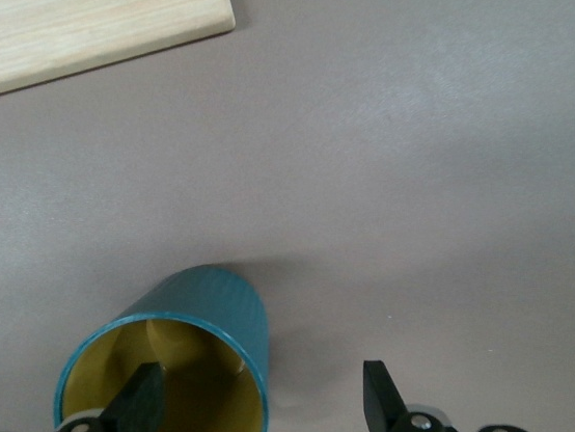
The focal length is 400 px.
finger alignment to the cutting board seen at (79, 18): 3.8 inches left, 6.4 inches up.
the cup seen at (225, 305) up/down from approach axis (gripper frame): 1.0 inches up.
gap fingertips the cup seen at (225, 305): 1.3 inches.
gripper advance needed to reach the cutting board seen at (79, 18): 2.5 inches.
